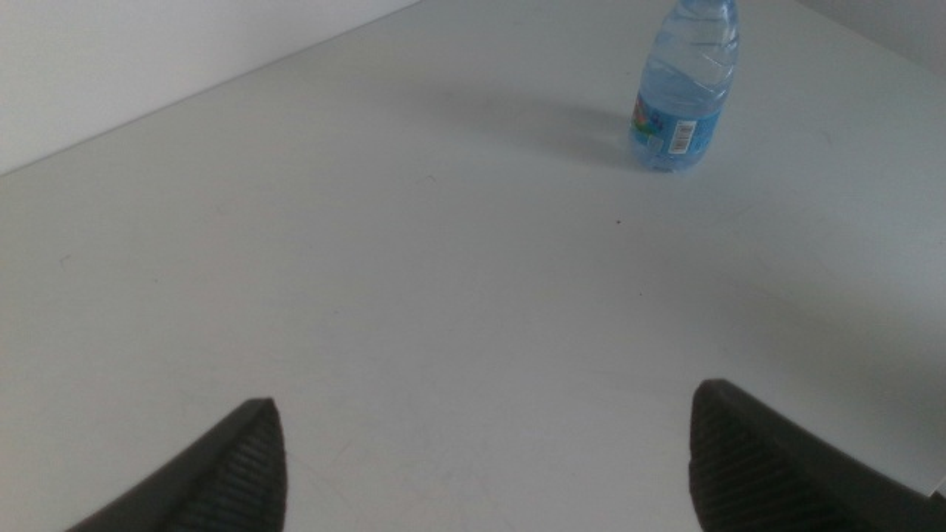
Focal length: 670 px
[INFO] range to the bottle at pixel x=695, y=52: 467 millimetres
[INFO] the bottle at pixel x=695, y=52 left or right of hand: right
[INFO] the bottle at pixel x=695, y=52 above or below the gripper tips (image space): above
